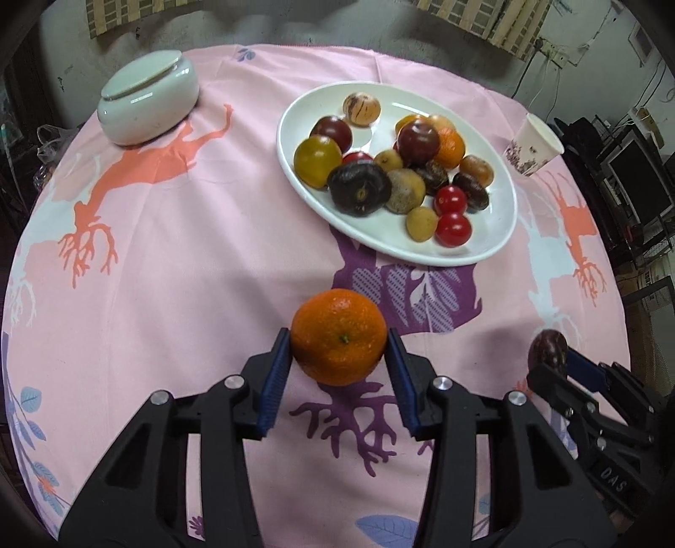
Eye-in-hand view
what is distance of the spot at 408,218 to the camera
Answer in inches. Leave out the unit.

8

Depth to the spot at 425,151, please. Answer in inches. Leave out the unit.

8

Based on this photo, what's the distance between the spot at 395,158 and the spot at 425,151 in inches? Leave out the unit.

1

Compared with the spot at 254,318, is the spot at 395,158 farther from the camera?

Yes

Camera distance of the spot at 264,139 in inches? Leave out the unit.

9

